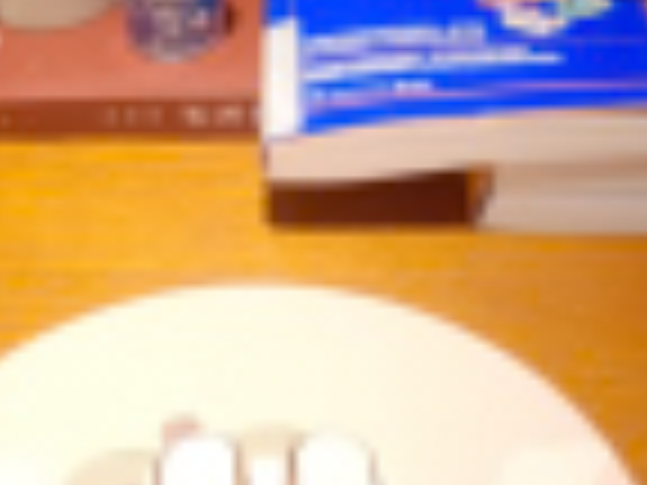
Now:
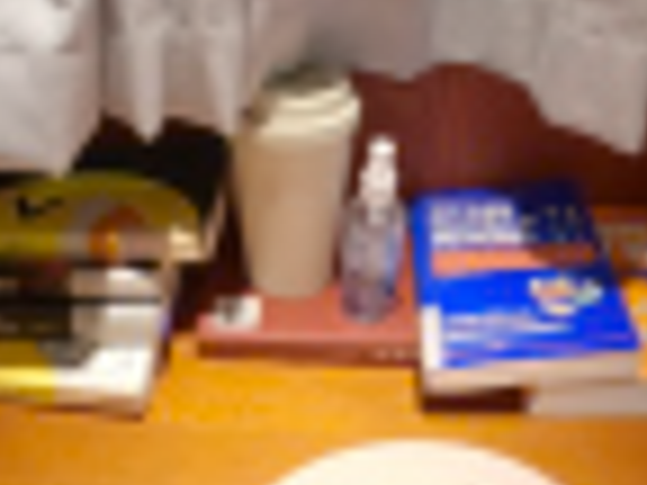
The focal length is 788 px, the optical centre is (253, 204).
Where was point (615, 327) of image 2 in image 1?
[639, 59]
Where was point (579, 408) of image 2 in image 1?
[576, 217]
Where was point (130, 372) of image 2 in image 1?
out of view
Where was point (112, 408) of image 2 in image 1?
out of view
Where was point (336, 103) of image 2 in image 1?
out of view
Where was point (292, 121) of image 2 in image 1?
out of view
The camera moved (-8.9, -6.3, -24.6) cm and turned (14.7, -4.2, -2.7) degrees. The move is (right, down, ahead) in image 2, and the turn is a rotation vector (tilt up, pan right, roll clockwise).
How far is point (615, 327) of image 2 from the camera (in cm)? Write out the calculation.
In image 1: (639, 59)
Lens distortion: too large to triangulate
Depth by eye ~ 48.0 cm
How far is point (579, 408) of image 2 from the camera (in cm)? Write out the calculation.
In image 1: (576, 217)
Lens distortion: too large to triangulate
Depth by eye ~ 48.9 cm
